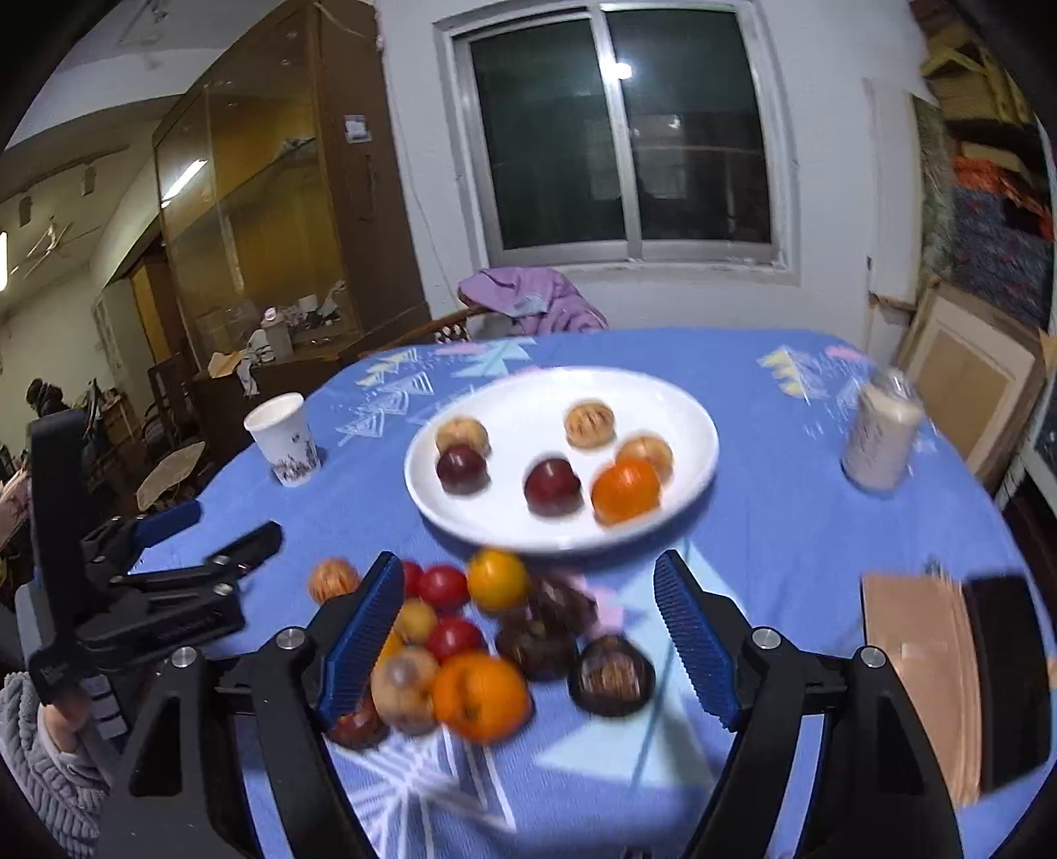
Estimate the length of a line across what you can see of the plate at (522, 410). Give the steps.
Physical size ~ 24.3 cm
Edges: (404, 474), (718, 445)
Apparent size = sqrt((718 - 404)**2 + (474 - 445)**2) = 315 px
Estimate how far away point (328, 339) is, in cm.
119.9
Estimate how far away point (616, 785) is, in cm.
13.7
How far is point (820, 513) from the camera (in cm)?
24.9
